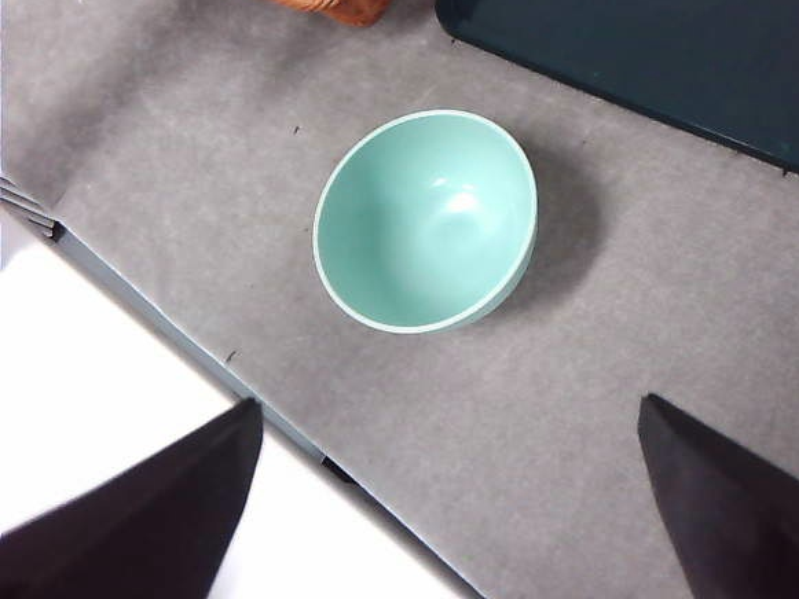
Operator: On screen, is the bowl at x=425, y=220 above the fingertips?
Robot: yes
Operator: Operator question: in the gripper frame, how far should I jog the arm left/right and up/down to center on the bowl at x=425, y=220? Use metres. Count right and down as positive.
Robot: (-0.015, 0.034)
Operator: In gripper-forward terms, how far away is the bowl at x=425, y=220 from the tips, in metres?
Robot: 0.246
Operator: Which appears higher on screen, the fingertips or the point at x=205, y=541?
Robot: the fingertips
